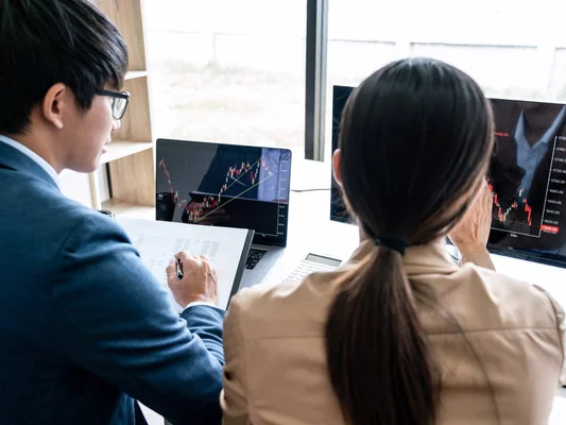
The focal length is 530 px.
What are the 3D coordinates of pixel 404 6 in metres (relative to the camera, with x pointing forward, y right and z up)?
(2.46, 0.57, 0.96)

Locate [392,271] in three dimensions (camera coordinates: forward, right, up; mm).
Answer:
(612, 127, -68)

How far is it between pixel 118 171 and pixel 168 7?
3.78 feet

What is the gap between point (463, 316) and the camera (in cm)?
61

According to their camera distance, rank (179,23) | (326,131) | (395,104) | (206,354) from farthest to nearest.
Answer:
(179,23)
(326,131)
(206,354)
(395,104)

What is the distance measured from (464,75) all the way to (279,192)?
0.79m

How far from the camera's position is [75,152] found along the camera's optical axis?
0.84 m

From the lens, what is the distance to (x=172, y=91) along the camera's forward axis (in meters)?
2.99

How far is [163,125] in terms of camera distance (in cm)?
270

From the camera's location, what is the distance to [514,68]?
2.45m

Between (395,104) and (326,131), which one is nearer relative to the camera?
(395,104)

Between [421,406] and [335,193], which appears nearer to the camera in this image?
[421,406]

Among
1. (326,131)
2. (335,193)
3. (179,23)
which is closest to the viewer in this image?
(335,193)

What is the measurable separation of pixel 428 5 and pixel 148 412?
2.12m

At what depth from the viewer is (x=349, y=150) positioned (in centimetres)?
63

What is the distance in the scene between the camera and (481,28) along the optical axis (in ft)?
8.02

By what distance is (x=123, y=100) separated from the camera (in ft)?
2.86

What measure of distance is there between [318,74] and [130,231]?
1249mm

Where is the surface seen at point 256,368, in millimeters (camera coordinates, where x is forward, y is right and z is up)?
(674, -34, -199)

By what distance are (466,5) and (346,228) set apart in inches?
56.7

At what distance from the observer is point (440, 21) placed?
96.8 inches

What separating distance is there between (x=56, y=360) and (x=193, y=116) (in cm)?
243

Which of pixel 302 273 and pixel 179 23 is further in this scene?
pixel 179 23
